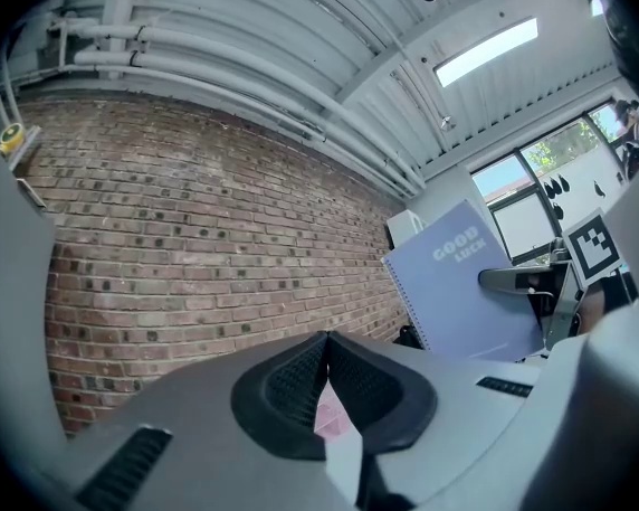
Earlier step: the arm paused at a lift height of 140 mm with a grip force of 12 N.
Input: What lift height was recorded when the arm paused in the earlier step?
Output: The recorded lift height was 140 mm.
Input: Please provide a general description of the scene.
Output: The photo shows an indoor space with a brick wall on the left, a white corrugated ceiling with pipes, and windows on the right. The robot's dark gripper fingers appear at the bottom centre. A spiral-bound item with a purple-blue cover is on the right, near a mechanical device bearing a black-and-white square marker.
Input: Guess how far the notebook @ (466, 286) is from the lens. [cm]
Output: 20.9
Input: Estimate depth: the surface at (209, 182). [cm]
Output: 73.2
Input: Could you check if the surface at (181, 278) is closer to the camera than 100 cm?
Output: yes
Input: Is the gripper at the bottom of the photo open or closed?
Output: The gripper appears closed, with the tips of its fingers meeting.
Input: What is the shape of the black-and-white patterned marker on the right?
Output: It is square.
